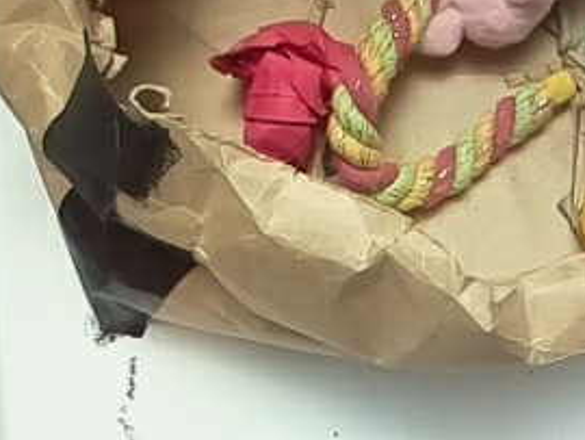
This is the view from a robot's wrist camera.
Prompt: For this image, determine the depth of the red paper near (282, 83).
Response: I'd estimate 270 mm.

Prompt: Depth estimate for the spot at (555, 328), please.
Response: It's about 185 mm away.

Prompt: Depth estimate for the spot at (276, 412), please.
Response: Somewhere near 288 mm.

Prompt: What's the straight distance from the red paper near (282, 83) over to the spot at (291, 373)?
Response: That's roughly 113 mm.

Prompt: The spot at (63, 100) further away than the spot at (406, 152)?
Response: No

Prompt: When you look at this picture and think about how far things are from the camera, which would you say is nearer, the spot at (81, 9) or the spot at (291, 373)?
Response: It's the spot at (81, 9).

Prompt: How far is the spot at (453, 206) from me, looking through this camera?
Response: 294 mm.

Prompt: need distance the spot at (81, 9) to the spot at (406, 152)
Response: Around 132 mm.

